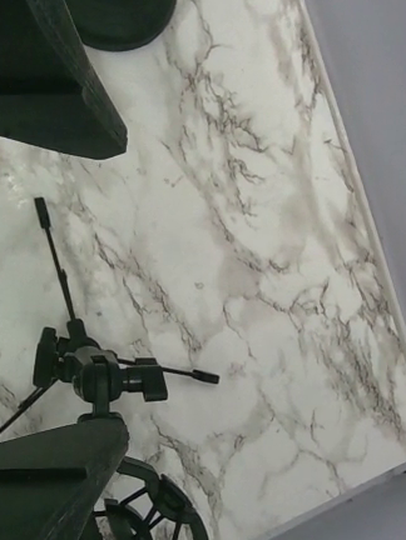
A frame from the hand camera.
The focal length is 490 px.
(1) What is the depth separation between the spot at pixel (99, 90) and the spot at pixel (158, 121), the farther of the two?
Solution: About 28.8cm
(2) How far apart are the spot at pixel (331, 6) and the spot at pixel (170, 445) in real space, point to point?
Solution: About 39.4cm
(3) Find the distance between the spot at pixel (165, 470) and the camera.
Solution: About 39.0cm
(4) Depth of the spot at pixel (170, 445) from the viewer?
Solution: About 39.3cm
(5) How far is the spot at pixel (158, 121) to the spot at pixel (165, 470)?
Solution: About 28.5cm
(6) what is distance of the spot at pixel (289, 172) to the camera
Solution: About 43.9cm
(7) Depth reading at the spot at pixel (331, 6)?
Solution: About 43.8cm
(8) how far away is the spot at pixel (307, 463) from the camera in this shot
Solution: About 42.7cm
